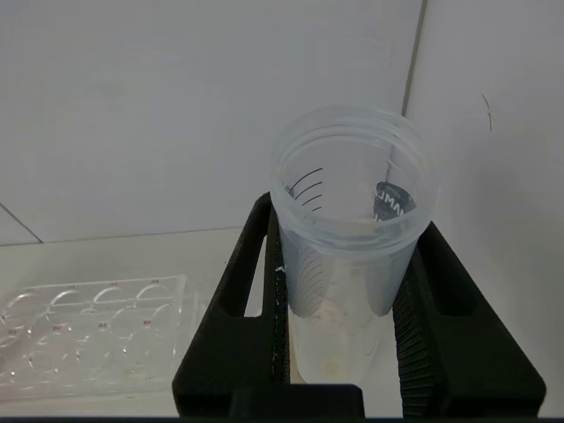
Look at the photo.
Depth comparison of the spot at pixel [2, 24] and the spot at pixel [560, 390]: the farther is the spot at pixel [2, 24].
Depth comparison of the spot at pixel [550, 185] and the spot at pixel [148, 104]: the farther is the spot at pixel [148, 104].
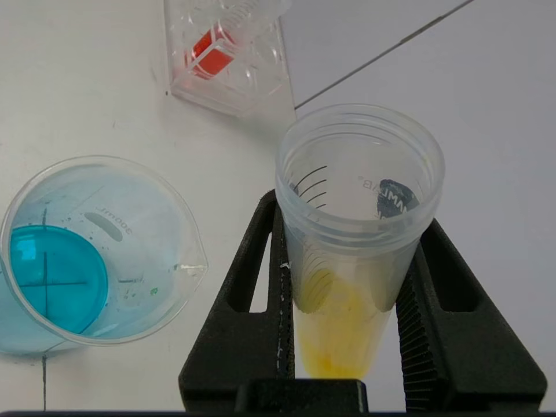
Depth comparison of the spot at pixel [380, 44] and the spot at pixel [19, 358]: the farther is the spot at pixel [380, 44].
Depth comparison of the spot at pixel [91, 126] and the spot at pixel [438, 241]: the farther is the spot at pixel [91, 126].
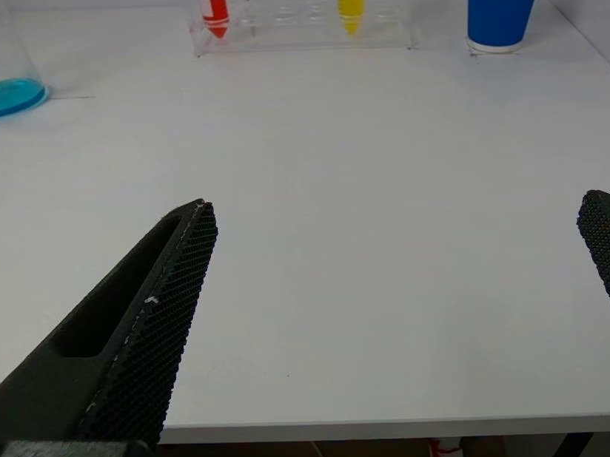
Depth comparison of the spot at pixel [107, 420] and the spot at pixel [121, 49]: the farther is the spot at pixel [121, 49].
